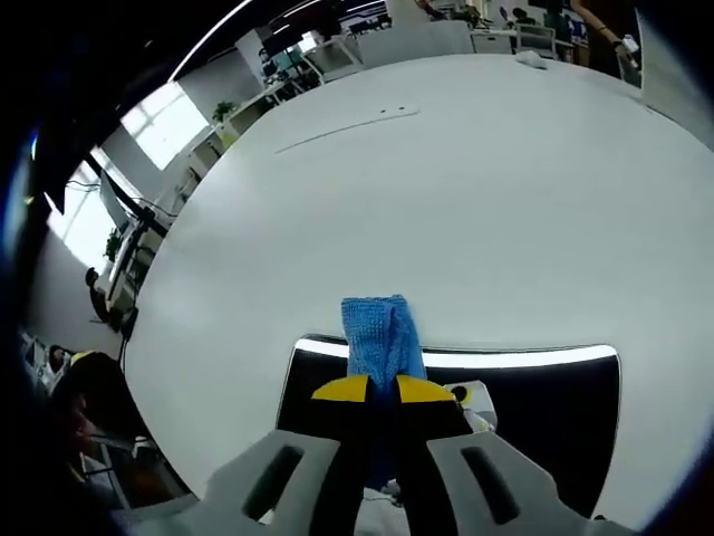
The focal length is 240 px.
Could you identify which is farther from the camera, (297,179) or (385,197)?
(297,179)

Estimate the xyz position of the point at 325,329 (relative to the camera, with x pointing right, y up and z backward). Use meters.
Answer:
(-0.033, -0.042, -0.165)

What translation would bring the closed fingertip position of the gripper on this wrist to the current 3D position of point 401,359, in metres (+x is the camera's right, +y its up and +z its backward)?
(0.004, 0.012, 0.017)

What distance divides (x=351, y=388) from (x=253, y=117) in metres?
4.275

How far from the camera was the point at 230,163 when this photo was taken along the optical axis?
1.755 ft

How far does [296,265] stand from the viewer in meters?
0.208

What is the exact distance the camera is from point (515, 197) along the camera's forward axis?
16.6 cm

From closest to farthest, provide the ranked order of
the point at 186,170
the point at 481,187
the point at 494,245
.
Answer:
the point at 494,245, the point at 481,187, the point at 186,170

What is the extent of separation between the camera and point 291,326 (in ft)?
0.578

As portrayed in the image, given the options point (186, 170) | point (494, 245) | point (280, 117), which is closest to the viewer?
point (494, 245)

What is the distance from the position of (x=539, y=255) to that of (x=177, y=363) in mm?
394

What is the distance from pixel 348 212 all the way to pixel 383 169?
6.9cm

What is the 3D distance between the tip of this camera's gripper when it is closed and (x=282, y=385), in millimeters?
86

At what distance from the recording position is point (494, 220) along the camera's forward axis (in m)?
0.162

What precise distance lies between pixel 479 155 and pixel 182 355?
0.415m

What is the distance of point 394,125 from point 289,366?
1.070 feet

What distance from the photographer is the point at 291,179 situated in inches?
11.89

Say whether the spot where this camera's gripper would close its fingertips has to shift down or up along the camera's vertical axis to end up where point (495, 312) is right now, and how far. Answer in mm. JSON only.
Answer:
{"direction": "up", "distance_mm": 30}

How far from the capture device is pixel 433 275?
158mm

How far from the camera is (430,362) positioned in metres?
0.126

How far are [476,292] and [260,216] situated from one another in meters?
0.268

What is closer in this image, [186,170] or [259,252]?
[259,252]

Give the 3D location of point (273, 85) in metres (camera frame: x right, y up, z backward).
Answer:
(-1.569, 3.024, -2.668)

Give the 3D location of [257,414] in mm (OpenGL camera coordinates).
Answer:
(-90, -113, -145)

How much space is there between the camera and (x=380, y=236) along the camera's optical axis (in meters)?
0.191

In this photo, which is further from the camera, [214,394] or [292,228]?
[292,228]

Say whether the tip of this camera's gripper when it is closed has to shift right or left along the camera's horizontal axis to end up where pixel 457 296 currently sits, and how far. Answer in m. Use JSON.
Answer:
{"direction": "right", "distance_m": 0.045}
